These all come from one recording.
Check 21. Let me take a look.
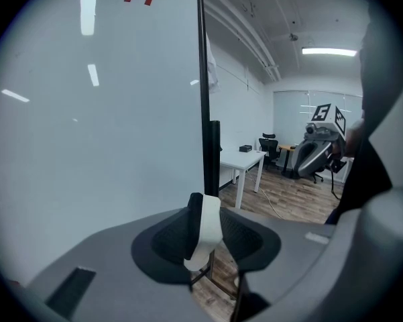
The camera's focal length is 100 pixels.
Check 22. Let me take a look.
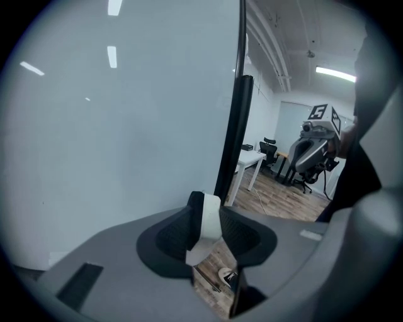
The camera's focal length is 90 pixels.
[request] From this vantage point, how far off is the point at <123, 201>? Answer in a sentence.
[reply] The distance from the camera to the point at <123, 201> comes out to 7.7 cm.
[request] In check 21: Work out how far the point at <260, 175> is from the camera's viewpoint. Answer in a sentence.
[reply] The distance from the camera to the point at <260, 175> is 164.6 cm.
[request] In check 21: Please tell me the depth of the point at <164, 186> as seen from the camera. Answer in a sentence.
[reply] The point at <164, 186> lies at roughly 15.7 cm from the camera.
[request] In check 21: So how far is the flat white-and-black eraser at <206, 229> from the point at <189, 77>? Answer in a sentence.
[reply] A straight line from the flat white-and-black eraser at <206, 229> to the point at <189, 77> would be 22.2 cm long.
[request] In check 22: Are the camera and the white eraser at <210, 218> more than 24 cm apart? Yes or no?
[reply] No
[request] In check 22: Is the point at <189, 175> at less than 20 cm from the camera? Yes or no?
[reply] Yes
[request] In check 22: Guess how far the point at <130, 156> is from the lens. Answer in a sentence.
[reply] The range from the camera to the point at <130, 156> is 7.1 cm.
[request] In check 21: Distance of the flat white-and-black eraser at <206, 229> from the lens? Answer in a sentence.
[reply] From the lens, the flat white-and-black eraser at <206, 229> is about 9.8 cm away.
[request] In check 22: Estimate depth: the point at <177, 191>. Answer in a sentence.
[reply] From the lens, the point at <177, 191> is about 12.1 cm away.
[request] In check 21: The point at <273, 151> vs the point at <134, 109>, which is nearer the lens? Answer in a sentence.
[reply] Between the point at <273, 151> and the point at <134, 109>, the one more in the foreground is the point at <134, 109>.
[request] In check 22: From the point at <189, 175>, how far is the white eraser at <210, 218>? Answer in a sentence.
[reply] The distance from the point at <189, 175> to the white eraser at <210, 218> is 6.0 cm.
